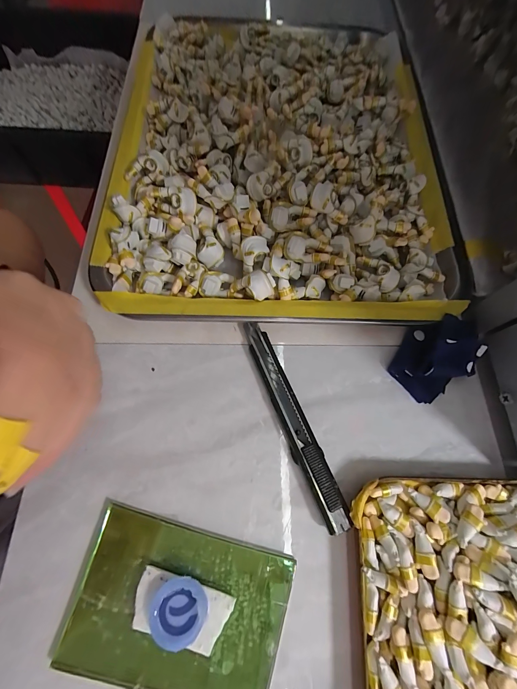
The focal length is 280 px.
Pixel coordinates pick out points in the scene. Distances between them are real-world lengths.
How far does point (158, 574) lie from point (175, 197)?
223 millimetres

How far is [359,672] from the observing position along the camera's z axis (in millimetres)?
138

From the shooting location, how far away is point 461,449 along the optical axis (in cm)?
17.8

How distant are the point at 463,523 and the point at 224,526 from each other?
12.6cm

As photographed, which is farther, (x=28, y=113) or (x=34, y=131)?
(x=28, y=113)

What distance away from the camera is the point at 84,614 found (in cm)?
13.9

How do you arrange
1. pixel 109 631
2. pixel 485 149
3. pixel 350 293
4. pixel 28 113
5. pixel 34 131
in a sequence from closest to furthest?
pixel 109 631 → pixel 350 293 → pixel 485 149 → pixel 34 131 → pixel 28 113

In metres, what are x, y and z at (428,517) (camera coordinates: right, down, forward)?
(0.091, 0.093, 0.152)

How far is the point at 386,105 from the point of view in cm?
24.4

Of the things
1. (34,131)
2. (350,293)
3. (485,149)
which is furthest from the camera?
(34,131)

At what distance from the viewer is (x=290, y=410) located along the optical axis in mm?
176

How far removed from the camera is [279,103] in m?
0.23

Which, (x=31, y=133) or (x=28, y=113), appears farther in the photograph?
(x=28, y=113)

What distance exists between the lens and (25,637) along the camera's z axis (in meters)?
0.14

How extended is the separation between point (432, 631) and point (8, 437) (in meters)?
0.19

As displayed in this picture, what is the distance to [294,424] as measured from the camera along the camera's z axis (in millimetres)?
173

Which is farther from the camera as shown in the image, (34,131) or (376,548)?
(34,131)

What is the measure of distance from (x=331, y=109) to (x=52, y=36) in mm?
1046

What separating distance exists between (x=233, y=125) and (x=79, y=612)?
0.33m

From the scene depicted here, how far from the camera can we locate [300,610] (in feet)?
0.48

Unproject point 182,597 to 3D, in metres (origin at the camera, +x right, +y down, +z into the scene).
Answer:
(-0.038, 0.126, 0.141)

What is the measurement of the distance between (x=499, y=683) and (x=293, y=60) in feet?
1.43

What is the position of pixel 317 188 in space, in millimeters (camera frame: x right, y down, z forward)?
(43, -113, 205)
